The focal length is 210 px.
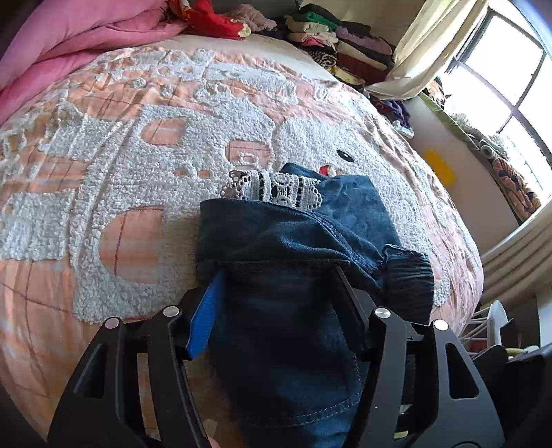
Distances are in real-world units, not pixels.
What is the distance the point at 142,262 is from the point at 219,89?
26.8 centimetres

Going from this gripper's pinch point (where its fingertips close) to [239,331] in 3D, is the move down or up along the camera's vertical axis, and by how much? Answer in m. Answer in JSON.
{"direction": "down", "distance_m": 0.022}

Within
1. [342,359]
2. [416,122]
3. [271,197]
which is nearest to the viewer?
[342,359]

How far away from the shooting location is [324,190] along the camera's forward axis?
16.8cm

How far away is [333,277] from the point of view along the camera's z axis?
105mm

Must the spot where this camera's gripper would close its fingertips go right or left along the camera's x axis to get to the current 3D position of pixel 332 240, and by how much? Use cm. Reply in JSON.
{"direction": "right", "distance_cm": 3.4}

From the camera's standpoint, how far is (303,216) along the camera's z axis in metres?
0.124

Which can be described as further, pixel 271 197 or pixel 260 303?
pixel 271 197

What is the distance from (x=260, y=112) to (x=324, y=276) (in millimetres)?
247

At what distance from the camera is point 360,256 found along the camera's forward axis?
0.128 meters

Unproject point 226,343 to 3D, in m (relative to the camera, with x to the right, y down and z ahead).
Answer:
(-0.025, 0.064, 0.094)

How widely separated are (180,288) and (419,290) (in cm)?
14.6

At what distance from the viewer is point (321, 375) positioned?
0.086 meters

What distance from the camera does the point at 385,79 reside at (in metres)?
1.334

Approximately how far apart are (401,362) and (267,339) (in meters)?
0.065

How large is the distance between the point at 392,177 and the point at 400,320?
30.4 centimetres

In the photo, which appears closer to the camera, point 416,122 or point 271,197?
point 271,197

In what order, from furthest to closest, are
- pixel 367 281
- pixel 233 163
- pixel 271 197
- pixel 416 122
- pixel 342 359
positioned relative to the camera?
pixel 416 122
pixel 233 163
pixel 271 197
pixel 367 281
pixel 342 359

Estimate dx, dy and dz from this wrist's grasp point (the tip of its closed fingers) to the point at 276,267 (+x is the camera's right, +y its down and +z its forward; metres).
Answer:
(0.001, -0.010, -0.024)

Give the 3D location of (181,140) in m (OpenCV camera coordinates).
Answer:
(-0.091, -0.079, 0.184)

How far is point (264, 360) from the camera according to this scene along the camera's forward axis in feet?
0.286

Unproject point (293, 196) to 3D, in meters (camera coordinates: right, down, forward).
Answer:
(0.013, -0.016, 0.147)

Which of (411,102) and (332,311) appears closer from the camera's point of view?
(332,311)

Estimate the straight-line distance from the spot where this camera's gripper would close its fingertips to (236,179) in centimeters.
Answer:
6.6

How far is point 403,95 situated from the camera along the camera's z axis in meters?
1.234

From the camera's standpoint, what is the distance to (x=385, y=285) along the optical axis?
0.374ft
